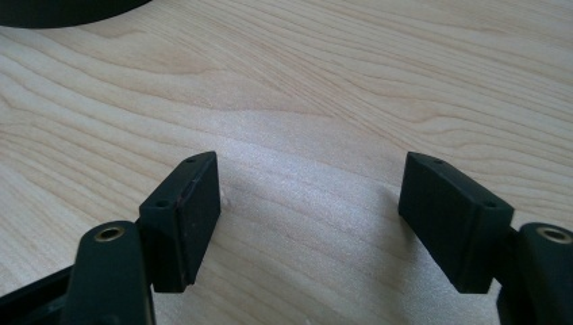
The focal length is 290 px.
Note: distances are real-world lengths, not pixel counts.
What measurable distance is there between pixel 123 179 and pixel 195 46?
0.074 metres

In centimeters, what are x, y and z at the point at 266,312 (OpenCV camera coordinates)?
(-0.6, 4.6, 9.1)

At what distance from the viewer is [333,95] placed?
0.428ft

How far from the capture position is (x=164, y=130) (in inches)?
4.79

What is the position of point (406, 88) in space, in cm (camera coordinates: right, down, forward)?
(5.4, -3.3, 13.2)

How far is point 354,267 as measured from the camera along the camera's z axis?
0.097 m

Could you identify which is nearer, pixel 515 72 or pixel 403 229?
pixel 403 229

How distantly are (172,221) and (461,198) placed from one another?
6.4 centimetres

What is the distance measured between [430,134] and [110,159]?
0.130m

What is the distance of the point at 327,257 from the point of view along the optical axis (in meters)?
0.098

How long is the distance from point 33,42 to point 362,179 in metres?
0.173

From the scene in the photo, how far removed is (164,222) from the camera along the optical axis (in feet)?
0.202

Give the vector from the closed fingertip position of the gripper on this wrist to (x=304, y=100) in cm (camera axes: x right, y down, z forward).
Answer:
(-0.1, -3.3, 1.7)

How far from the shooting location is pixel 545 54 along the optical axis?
5.61 inches

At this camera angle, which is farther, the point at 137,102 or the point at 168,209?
the point at 137,102

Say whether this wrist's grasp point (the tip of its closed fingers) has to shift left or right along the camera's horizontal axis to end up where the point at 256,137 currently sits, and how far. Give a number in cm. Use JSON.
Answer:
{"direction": "left", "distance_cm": 2.1}

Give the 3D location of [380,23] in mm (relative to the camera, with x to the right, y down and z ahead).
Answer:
(49, -72, 153)

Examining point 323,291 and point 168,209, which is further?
point 323,291

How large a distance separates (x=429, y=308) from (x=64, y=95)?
0.549 feet

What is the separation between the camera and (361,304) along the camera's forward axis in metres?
0.092

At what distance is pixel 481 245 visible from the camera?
63 mm

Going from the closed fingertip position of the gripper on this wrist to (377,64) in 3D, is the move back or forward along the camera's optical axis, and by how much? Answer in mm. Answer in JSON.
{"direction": "forward", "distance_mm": 27}

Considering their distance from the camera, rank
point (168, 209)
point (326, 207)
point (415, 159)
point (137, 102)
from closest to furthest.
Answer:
point (168, 209), point (415, 159), point (326, 207), point (137, 102)

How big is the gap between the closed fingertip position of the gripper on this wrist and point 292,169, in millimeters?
7

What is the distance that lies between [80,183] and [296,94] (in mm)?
93

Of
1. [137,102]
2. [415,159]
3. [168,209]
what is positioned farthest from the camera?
[137,102]

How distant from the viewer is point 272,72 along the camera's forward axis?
0.137m
